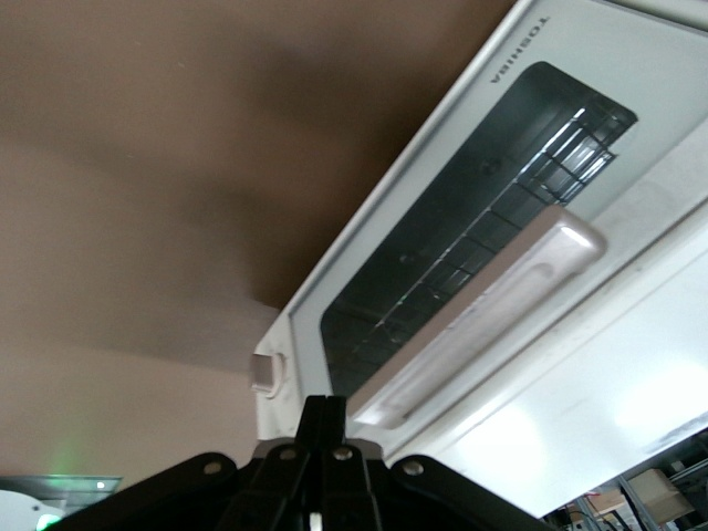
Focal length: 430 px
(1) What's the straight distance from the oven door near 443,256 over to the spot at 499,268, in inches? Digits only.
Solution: 7.7
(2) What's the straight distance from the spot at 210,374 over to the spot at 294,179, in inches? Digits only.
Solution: 9.9
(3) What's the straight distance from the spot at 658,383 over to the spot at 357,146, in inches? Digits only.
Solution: 9.3
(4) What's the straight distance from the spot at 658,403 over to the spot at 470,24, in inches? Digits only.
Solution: 10.0
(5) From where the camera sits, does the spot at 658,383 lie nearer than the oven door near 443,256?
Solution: yes
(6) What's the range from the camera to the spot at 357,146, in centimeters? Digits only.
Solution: 31.8
